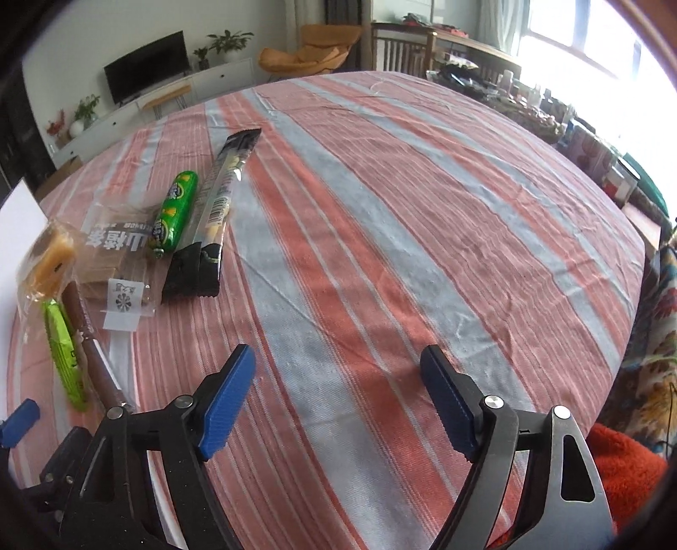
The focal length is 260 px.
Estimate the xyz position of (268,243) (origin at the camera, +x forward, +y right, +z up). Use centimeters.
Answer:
(16.2, -4.2, 2.3)

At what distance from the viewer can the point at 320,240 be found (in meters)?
0.163

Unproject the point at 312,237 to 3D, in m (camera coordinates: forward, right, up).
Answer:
(0.164, -0.014, 0.027)

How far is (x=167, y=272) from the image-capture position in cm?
14.3

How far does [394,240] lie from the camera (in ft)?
0.528

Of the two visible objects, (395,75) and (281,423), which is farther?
(395,75)

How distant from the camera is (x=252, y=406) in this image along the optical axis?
0.346ft

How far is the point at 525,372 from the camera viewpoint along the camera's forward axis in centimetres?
10.8

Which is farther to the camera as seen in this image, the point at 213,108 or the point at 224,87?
the point at 224,87

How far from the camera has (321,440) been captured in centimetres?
9.7

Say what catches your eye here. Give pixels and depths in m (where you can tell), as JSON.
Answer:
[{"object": "green stick", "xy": [176, 210], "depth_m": 0.159}, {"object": "orange-red cloth", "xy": [626, 478]}]

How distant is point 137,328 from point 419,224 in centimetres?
19.8

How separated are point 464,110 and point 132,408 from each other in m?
0.555

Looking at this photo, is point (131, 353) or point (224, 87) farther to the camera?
point (224, 87)

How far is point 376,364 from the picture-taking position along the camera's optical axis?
117mm

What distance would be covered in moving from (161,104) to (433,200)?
276.0 cm

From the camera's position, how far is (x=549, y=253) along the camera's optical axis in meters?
0.156

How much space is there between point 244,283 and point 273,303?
0.023 m
